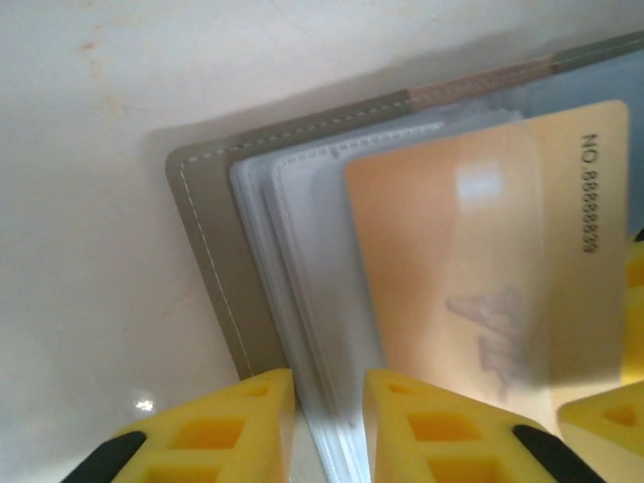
distance from camera to the spot at (291,347)?

96 mm

Guess how far the spot at (392,351) is from the lens.

94 mm

I need the actual distance from the spot at (291,347) to the spot at (29,248), not the on-screen one.

62 mm

How far is it from the spot at (537,67) over to the spot at (257,39)?

75 mm

How far away from the viewer does the spot at (537,67) sit?

106 mm

